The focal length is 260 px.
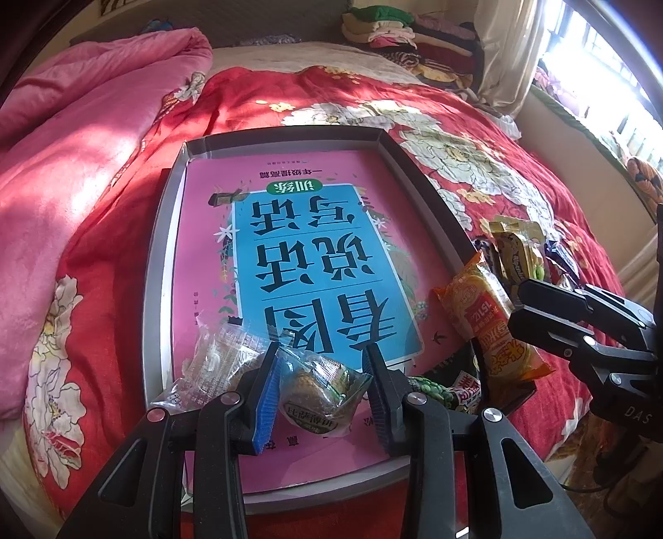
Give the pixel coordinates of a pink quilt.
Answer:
(83,125)

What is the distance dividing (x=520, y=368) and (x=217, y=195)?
266mm

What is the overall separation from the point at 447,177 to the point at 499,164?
5.30 inches

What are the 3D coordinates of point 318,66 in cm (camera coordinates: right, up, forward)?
(-2.1, 53.0, 45.6)

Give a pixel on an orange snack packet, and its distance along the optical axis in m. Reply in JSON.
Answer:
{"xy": [489, 319], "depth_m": 0.135}

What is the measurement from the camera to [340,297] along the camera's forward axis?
0.561 ft

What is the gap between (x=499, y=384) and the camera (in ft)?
0.407

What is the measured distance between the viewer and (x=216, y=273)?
168mm

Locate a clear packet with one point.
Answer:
(215, 361)

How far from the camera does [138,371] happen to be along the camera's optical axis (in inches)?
4.97

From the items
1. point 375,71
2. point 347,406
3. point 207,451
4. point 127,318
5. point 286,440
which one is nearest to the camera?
point 207,451

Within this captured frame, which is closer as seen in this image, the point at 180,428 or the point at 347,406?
the point at 180,428

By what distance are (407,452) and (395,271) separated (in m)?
0.141

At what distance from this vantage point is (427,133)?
325 millimetres

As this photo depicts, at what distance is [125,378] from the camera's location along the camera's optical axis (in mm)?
121

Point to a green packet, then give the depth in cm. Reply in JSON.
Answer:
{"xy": [431, 388], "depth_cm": 12.0}

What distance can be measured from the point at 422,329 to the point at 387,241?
7.6 cm

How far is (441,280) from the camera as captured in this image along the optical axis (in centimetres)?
18.9

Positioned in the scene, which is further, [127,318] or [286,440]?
[127,318]

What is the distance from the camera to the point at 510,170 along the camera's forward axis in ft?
0.962

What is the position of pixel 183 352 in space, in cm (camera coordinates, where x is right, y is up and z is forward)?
(-8.9, -4.2, 13.8)

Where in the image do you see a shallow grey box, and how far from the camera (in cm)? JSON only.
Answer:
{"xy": [165, 249], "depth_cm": 15.8}
